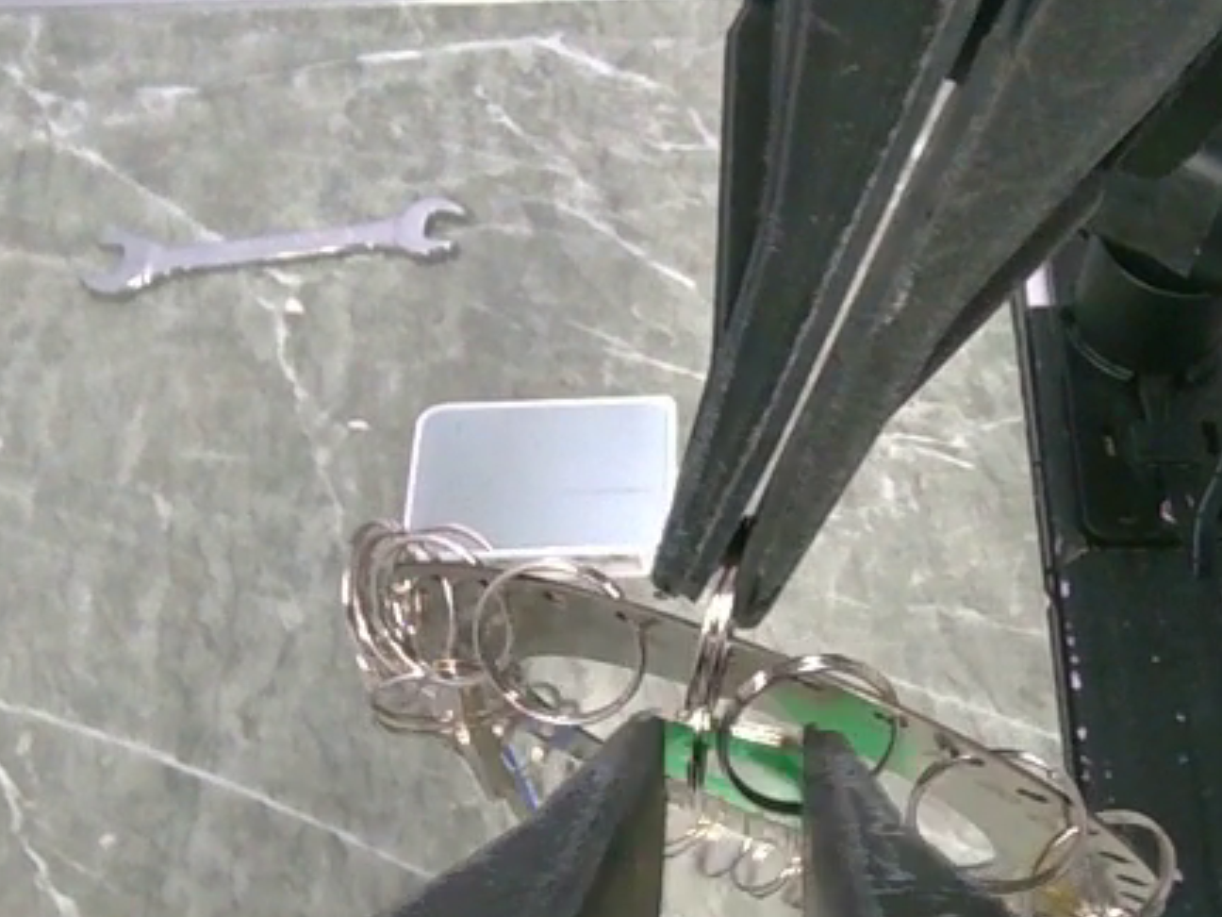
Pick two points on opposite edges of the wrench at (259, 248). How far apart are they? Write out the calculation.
Real size ≈ 14.1 cm
Endpoints: (118, 263), (428, 232)
Apparent size = √((428 - 118)² + (263 - 232)²) = 312 px
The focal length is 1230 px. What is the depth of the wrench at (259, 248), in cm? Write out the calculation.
Distance from the camera = focal length × real size / apparent size = 1230 × 14.1 / 312 = 55.6 cm
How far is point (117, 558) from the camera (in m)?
0.488
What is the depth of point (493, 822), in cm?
43.8
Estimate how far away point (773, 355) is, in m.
0.119
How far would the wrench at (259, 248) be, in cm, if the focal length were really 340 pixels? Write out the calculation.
Distance from the camera = focal length × real size / apparent size = 340 × 14.1 / 312 = 15.4 cm
